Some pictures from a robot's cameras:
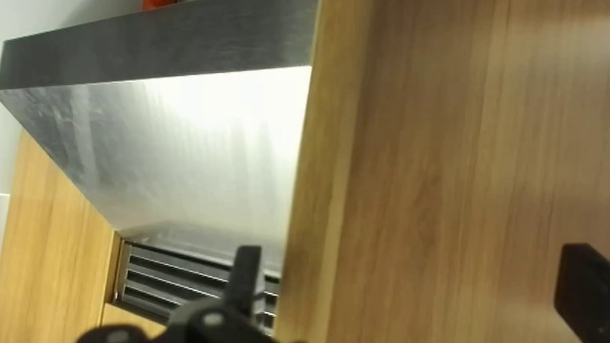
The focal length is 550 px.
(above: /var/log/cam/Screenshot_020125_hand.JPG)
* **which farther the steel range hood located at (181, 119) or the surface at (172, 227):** the surface at (172, 227)
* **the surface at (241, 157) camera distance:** 61.0 centimeters
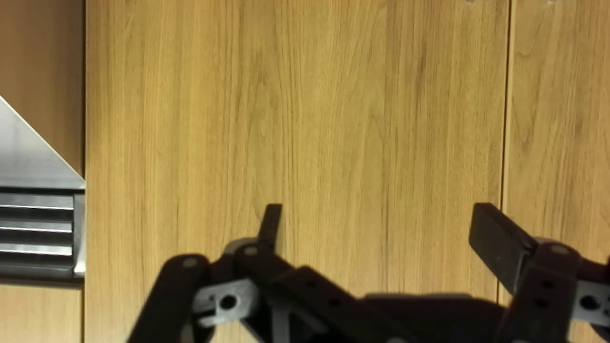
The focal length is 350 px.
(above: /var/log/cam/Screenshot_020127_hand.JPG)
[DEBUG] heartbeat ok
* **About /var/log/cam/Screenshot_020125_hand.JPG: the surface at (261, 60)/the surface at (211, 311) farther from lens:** the surface at (261, 60)
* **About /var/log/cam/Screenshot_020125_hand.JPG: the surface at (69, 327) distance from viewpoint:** 107.6 centimeters
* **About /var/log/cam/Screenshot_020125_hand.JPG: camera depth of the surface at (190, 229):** 85.9 centimeters
